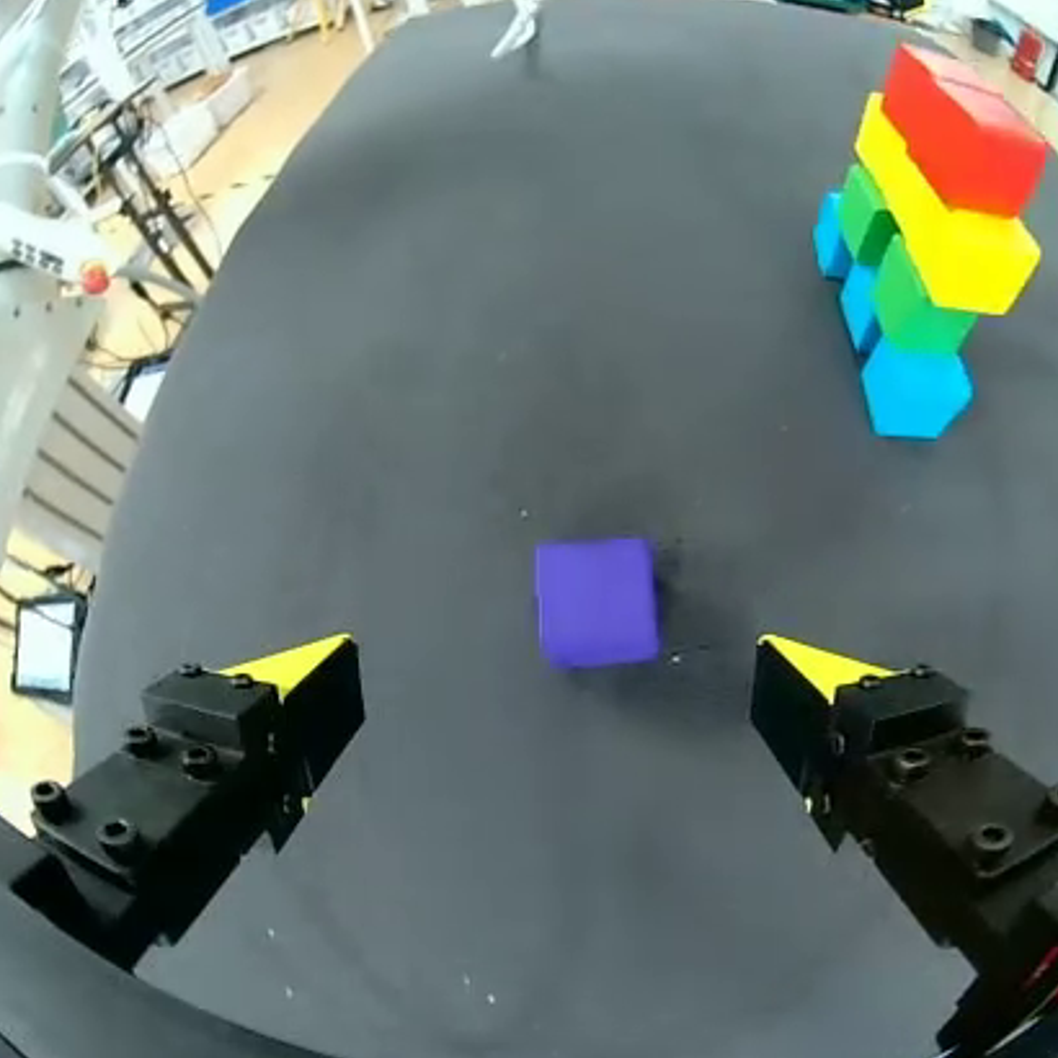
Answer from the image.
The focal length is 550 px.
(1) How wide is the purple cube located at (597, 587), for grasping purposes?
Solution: 2.9 centimetres
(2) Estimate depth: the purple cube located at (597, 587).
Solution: 13.2 centimetres
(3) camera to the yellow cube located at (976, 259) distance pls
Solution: 11.7 centimetres
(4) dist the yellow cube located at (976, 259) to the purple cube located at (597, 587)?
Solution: 14.1 centimetres
